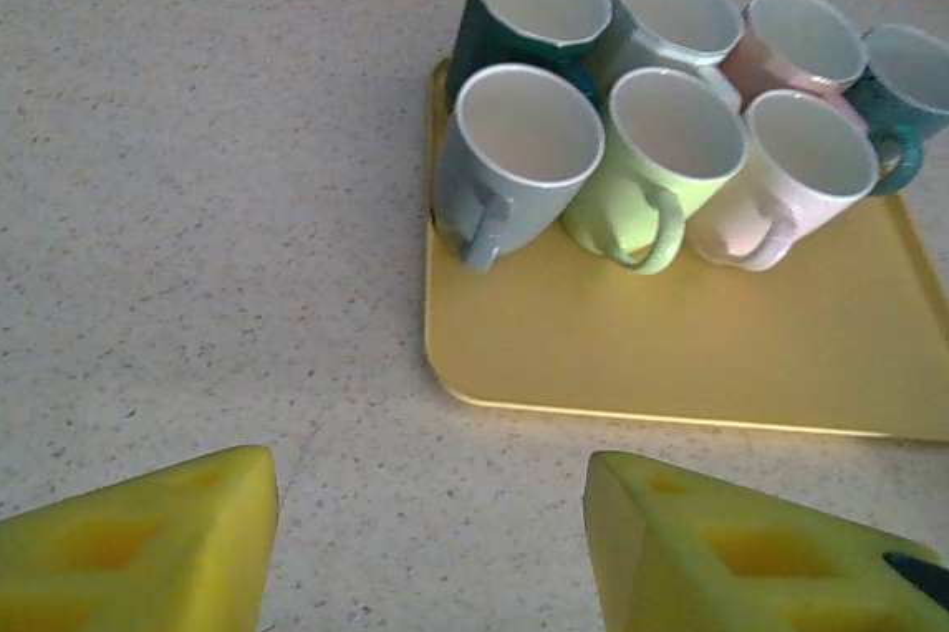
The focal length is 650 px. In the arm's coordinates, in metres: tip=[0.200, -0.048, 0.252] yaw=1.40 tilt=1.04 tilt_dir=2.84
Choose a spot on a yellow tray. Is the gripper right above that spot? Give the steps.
Yellow tray: at (686, 348)
Going straight down, the gripper lands at: (313, 592)
Gap right in the image ≈ 0.216 m
Gap up in the image ≈ 0.141 m
Image right, in the arm's axes = (cos(yaw), sin(yaw)) = (cos(1.40), sin(1.40)) = (0.170, 0.985)
Image up, in the arm's axes = (-sin(yaw), cos(yaw)) = (-0.985, 0.170)
Move = gap right × image right + gap up × image up = 0.216 × (0.170, 0.985) + 0.141 × (-0.985, 0.170) = (-0.102, 0.237) m
Target = tip + move = (0.200, -0.048) + (-0.102, 0.237) = (0.098, 0.189) m
Distance to move = √((-0.102)² + 0.237²) = 0.258 m
Lined up (within 0.02 m)? 0.258 ≥ 0.02, so no
